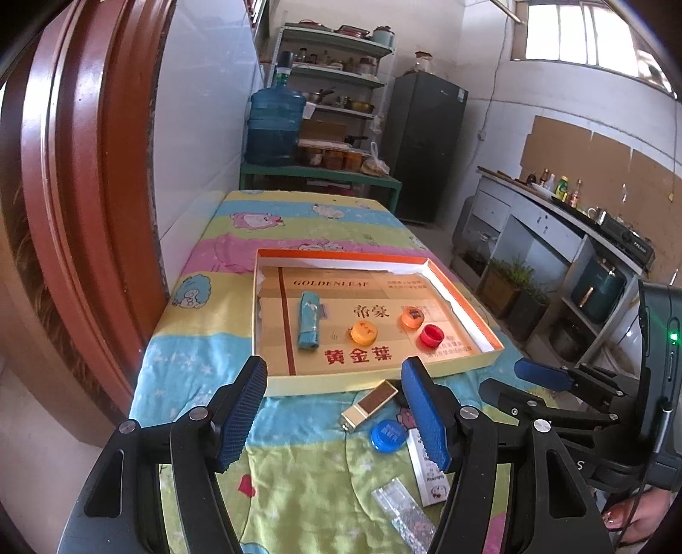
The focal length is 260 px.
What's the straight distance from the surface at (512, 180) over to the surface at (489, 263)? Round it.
The direct distance between the surface at (512, 180) and the surface at (489, 263) works out to 20 inches.

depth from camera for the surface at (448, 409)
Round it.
The surface at (448, 409) lies at roughly 3 inches from the camera.

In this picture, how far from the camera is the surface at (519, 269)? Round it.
Measured from the camera, the surface at (519, 269) is 50 inches away.

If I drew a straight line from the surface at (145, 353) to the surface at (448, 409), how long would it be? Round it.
The distance separating the surface at (145, 353) and the surface at (448, 409) is roughly 11 inches.

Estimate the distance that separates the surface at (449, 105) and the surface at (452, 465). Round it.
The 3D distance between the surface at (449, 105) and the surface at (452, 465) comes to 101 inches.

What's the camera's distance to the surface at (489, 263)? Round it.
Seen from the camera, the surface at (489, 263) lies at a depth of 54 inches.

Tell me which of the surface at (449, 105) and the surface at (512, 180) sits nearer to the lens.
Depth-wise, of the surface at (449, 105) and the surface at (512, 180), the nearer is the surface at (512, 180).

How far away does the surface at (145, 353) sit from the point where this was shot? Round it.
The depth at the surface at (145, 353) is 9 inches.

